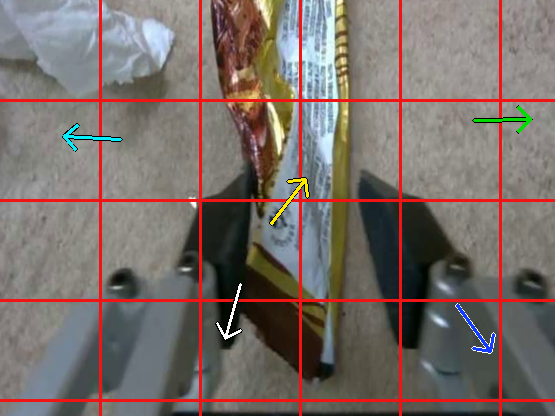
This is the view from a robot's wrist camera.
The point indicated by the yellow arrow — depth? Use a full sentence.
The camera sees the point indicated by the yellow arrow at a depth of 13.7 centimetres.
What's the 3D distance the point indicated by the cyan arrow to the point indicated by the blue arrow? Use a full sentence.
In the real scene, the point indicated by the cyan arrow and the point indicated by the blue arrow are separated by 18.7 centimetres, point to point.
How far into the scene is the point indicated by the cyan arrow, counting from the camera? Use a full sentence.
Measured from the camera, the point indicated by the cyan arrow is 16.5 centimetres away.
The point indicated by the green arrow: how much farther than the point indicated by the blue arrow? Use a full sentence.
Relative to the point indicated by the blue arrow, the point indicated by the green arrow is further back by 9.3 centimetres.
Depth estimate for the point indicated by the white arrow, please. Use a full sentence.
From the viewpoint of this photo, the point indicated by the white arrow is 9.2 centimetres away.
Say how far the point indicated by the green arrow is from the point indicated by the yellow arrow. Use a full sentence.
The real-world distance between the point indicated by the green arrow and the point indicated by the yellow arrow is approximately 12.0 centimetres.
